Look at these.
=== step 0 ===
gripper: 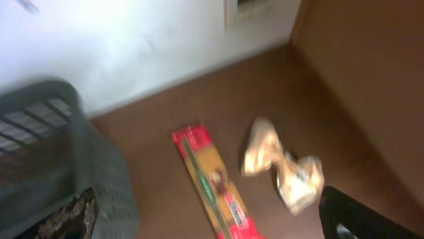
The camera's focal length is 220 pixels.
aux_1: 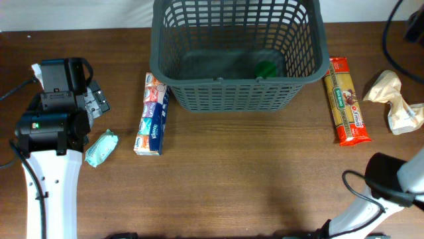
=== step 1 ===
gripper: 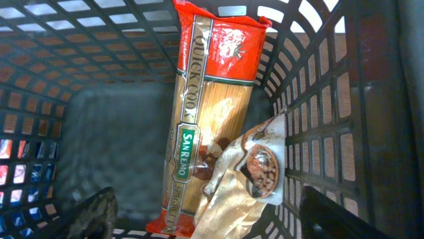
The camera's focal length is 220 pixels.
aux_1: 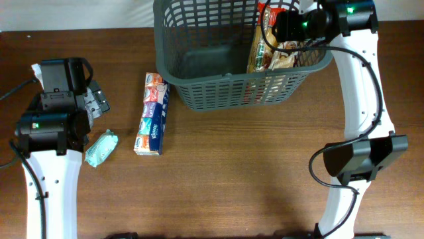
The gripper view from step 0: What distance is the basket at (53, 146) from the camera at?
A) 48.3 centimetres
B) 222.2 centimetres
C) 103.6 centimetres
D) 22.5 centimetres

A

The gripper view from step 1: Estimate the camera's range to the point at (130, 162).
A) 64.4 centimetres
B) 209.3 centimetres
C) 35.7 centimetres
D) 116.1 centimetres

C

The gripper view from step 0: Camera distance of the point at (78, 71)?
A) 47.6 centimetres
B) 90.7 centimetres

A

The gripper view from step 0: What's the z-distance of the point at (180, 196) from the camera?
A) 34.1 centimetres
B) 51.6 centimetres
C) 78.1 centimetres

B

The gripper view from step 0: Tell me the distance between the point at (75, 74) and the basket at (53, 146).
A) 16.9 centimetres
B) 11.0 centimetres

A

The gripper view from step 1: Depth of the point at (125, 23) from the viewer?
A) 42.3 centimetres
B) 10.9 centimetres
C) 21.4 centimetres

C

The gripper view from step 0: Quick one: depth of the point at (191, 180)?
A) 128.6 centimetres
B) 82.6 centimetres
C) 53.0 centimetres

C

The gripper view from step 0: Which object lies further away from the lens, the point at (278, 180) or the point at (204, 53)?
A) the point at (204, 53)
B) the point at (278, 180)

A

